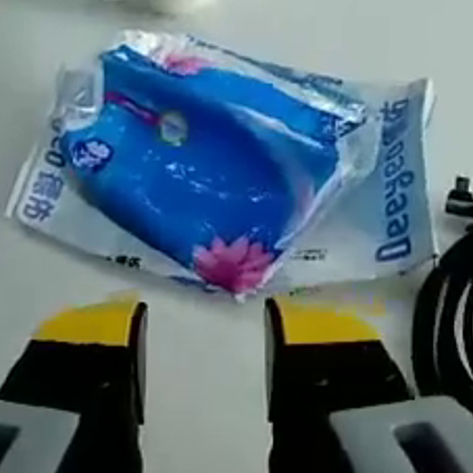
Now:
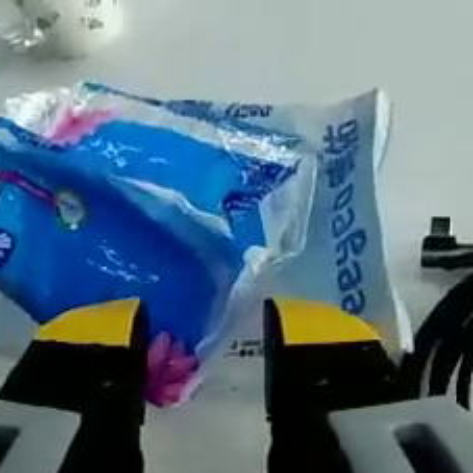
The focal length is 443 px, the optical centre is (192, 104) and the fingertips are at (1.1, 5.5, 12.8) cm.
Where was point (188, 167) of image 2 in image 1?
[281, 109]
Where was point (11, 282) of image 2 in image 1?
[101, 188]
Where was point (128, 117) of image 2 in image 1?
[224, 67]
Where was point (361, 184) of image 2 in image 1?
[411, 140]
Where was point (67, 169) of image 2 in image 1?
[183, 93]
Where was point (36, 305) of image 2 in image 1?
[120, 211]
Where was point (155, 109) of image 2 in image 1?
[246, 64]
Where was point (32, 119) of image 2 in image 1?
[145, 52]
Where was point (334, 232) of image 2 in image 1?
[386, 173]
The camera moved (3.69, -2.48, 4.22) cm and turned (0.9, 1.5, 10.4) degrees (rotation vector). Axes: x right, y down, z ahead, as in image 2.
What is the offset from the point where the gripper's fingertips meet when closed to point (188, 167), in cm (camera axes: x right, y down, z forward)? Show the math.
In image 1: (281, 109)
Lens distortion: small
With the camera's turn undone = (281, 109) rotated by (-0.9, -1.5, -10.4) degrees = (269, 101)
Parallax in x = 269 − 188 = 81 px
Pixels from centre = 269 − 192 = 77 px
Depth = (focal length × move right − pixels from centre × move ahead) / parallax = (443 × 3.69 − 77 × 4.22) / 81 = (1634.67 − 324.94) / 81 = 1309.73 / 81 = 16.2 cm
Right of the camera = (x − centre x) × depth / focal length = (188 − 192) × 16.2 / 443 = -0.1 cm
Down from the camera = (y − centre y) × depth / focal length = (167 − 104) × 16.2 / 443 = 2.3 cm
Offset = (right, down, depth) − fingertips = (-0.1, 2.3, 16.2) − (1.1, 5.5, 12.8) = (-1.2, -3.2, 3.4) cm
Would closing now pinch that exact spot? no
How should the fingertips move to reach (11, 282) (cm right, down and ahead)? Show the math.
In image 1: (101, 188)
Lens distortion: too large to triangulate
Depth by eye ≈ 16.2 cm
Right of the camera ≈ -7.5 cm
Down from the camera ≈ 7.4 cm
Offset = (right, down, depth) − fingertips = (-7.5, 7.4, 16.2) − (1.1, 5.5, 12.8) = (-8.6, 1.9, 3.4) cm
Would closing now pinch that exact spot? no
